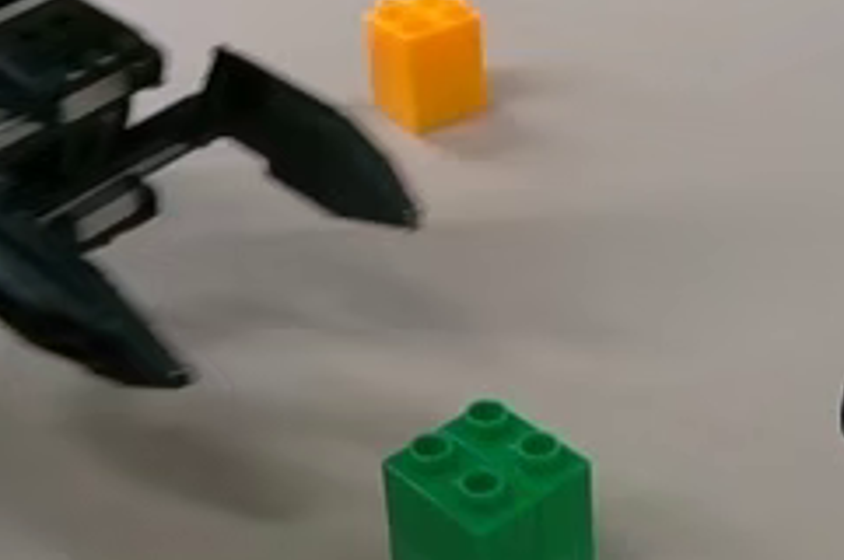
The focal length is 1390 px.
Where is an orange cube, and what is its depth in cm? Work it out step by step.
Pixel: (429, 61)
Edges: (367, 64), (486, 53)
Span in pixels = sqrt((486 - 367)^2 + (64 - 53)^2) = 120 px
Real span ≈ 4.2 cm
Distance from the camera = focal length * real span / span in pixels = 1390 * 4.2 / 120 = 48.6 cm
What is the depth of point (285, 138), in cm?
36.4
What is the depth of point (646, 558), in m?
0.292
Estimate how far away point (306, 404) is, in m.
0.353
